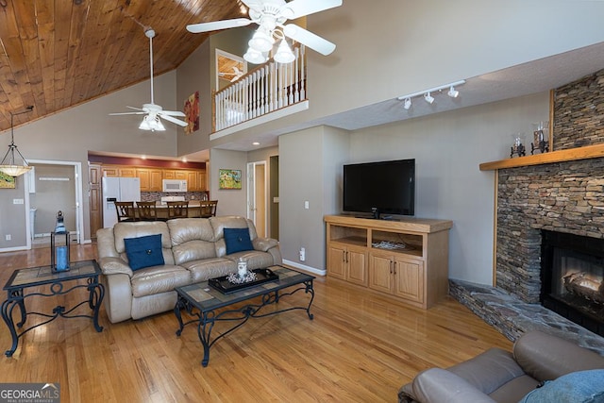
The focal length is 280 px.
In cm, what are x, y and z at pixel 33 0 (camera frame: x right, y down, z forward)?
(-253, -190, 264)

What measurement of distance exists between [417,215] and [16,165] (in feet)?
26.1

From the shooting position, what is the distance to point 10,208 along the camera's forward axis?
637 centimetres

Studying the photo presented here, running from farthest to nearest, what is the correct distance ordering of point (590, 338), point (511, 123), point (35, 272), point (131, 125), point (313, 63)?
point (131, 125)
point (313, 63)
point (511, 123)
point (35, 272)
point (590, 338)

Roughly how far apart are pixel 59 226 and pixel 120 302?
3.30 feet

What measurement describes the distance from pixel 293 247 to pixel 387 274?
6.27 feet

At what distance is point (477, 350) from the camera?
8.08ft

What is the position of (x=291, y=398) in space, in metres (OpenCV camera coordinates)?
(-0.07, 1.34, 1.90)

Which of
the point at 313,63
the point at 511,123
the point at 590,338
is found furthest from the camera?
the point at 313,63

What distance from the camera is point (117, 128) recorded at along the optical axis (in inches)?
299

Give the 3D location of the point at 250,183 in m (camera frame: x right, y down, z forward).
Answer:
(-1.37, -0.48, 7.45)

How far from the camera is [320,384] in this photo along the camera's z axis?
2.04 metres

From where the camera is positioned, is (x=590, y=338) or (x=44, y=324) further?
(x=44, y=324)

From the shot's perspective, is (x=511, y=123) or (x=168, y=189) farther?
(x=168, y=189)

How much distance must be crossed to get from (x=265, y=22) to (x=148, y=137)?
23.1 ft

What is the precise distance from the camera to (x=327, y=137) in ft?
14.7

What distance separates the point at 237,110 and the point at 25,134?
5.00m

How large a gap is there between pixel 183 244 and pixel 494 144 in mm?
4170

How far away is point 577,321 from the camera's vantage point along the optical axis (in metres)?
2.58

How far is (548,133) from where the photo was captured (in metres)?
2.99

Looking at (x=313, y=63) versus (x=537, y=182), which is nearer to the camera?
(x=537, y=182)

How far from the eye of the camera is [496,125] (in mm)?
3432

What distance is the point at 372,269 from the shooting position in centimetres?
383
